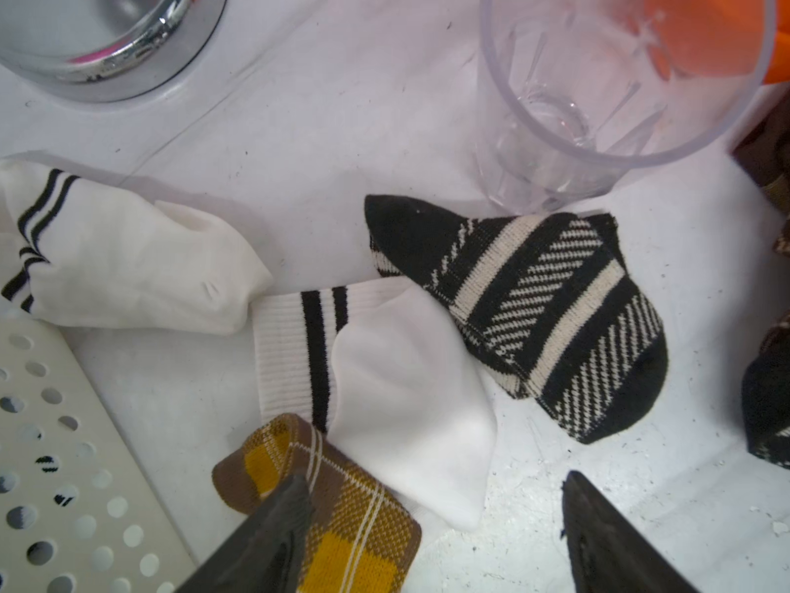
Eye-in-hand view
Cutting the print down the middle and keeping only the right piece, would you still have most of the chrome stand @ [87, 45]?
no

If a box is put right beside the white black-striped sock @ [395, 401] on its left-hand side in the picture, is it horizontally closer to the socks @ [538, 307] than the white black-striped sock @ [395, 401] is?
no

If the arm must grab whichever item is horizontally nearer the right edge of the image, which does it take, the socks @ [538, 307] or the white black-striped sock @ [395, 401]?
the socks

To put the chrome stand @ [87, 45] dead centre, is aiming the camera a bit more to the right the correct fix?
no

